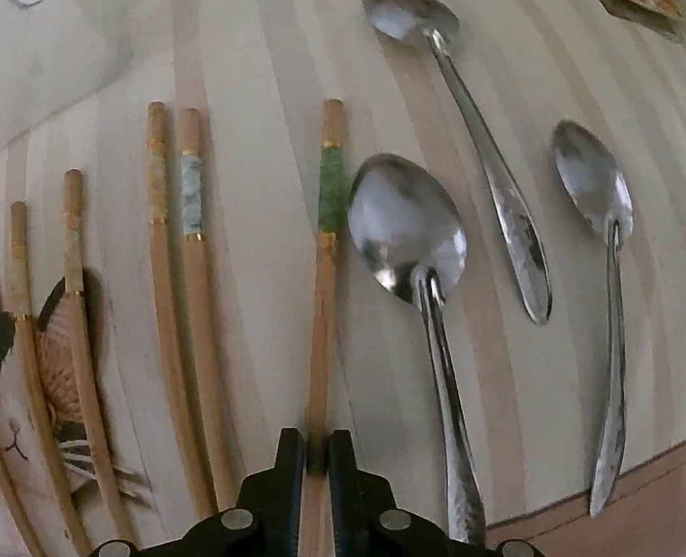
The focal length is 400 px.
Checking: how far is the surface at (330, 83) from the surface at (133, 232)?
My estimate is 9.2 centimeters.
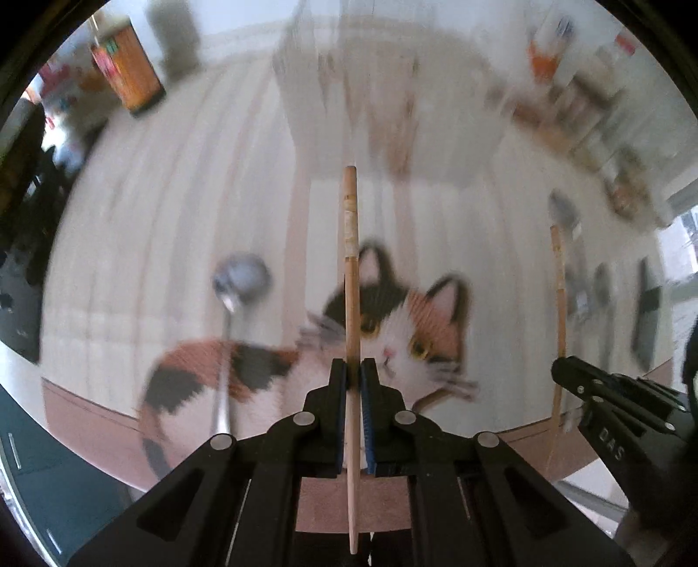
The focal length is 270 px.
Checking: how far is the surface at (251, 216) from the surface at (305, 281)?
My estimate is 6.7 centimeters.
